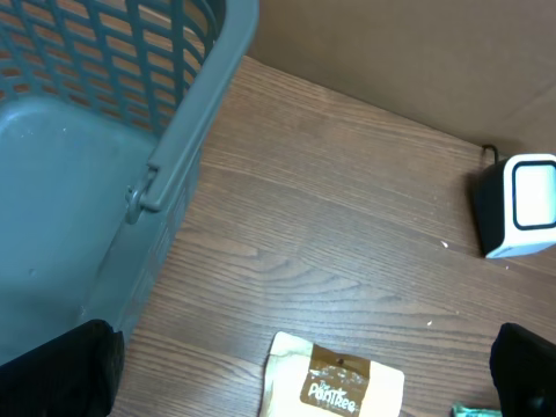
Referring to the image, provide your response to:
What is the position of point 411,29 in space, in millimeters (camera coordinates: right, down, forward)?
(152, -203, 417)

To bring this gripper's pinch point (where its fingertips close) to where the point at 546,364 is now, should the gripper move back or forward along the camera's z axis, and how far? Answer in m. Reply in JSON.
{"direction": "back", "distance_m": 0.025}

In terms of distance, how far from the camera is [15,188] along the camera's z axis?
41.6 centimetres

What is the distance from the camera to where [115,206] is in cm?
42.6

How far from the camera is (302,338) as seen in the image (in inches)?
16.85

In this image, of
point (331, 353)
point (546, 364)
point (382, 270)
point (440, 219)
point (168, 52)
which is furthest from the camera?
point (440, 219)

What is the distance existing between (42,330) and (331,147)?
0.39m

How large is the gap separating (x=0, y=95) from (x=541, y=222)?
2.093 feet

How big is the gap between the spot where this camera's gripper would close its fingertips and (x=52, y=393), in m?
0.05

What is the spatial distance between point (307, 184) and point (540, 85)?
0.989 ft

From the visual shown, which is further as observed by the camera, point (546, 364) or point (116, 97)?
point (116, 97)

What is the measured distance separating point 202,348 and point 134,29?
313 mm

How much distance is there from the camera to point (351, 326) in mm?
440

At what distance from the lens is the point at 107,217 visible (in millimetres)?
422

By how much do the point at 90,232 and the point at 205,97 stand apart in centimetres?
28.8

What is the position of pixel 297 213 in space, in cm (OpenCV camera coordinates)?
(2.5, 0.7, 47.4)

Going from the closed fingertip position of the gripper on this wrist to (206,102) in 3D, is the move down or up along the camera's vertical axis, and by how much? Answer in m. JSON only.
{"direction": "up", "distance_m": 0.088}

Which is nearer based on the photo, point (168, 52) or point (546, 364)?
point (546, 364)

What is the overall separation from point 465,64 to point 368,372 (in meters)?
0.38

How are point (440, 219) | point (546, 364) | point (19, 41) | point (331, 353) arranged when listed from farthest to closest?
1. point (440, 219)
2. point (331, 353)
3. point (19, 41)
4. point (546, 364)

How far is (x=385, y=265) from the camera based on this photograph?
0.47 m

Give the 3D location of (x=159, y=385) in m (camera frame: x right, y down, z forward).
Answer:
(-0.123, 0.183, 0.395)

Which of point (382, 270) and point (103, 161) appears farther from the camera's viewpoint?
point (382, 270)

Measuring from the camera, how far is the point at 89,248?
1.347ft

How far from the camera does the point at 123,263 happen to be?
0.20 metres

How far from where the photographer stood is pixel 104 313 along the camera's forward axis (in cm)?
19.2

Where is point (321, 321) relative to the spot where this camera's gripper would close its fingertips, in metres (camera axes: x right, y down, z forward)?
(0.047, 0.098, 0.342)
